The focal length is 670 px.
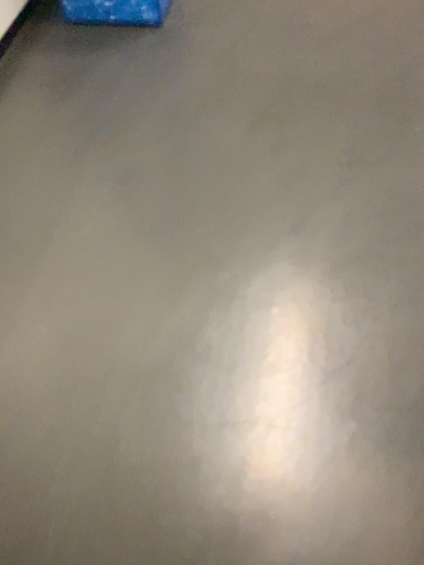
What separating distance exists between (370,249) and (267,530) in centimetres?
76

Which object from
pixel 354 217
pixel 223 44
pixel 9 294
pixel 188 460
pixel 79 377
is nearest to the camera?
pixel 188 460

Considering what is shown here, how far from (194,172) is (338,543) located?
3.55 feet

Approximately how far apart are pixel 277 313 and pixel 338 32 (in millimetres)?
1280

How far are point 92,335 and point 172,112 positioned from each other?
88cm

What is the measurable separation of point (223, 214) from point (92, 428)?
2.28ft

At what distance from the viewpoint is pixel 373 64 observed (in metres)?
2.23

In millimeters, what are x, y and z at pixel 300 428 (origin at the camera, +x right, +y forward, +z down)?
(178, 1355, 295)

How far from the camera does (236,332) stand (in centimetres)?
152

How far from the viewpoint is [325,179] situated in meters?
1.86

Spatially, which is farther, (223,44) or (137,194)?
(223,44)

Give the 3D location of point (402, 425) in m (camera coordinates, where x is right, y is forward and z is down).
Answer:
(0.38, 1.36, 0.29)

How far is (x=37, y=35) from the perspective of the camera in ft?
8.01

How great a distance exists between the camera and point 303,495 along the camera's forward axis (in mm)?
1259

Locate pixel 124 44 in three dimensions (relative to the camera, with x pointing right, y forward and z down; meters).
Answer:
(-0.31, 2.38, -0.84)

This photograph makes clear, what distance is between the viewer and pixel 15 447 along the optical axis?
4.37 feet

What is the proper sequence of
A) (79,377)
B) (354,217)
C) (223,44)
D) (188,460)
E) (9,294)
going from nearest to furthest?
(188,460)
(79,377)
(9,294)
(354,217)
(223,44)

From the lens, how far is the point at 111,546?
1.20 meters

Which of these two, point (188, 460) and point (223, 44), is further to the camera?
point (223, 44)

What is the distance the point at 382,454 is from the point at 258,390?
278 millimetres

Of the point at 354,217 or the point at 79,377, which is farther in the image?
the point at 354,217

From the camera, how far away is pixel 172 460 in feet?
4.29

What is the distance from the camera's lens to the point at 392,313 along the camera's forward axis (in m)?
1.54
